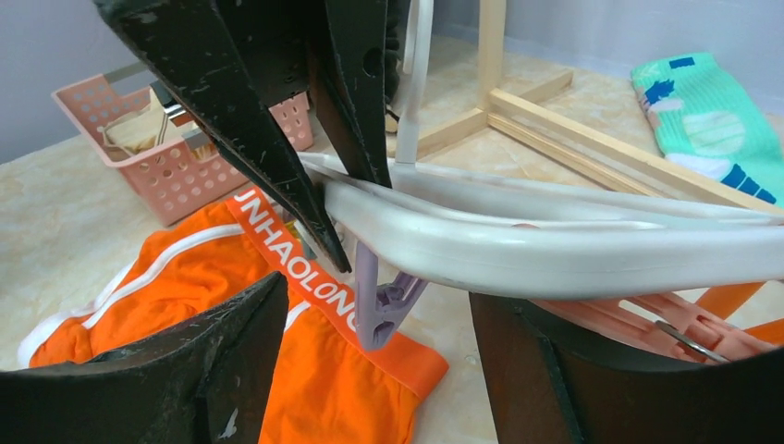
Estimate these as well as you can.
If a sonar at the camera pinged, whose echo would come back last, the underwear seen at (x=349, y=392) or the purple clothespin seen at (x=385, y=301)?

The underwear.

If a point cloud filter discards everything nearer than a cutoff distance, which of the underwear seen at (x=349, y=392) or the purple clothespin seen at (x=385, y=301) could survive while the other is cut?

The underwear.

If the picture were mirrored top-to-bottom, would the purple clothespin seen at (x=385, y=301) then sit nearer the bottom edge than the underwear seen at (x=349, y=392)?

Yes.

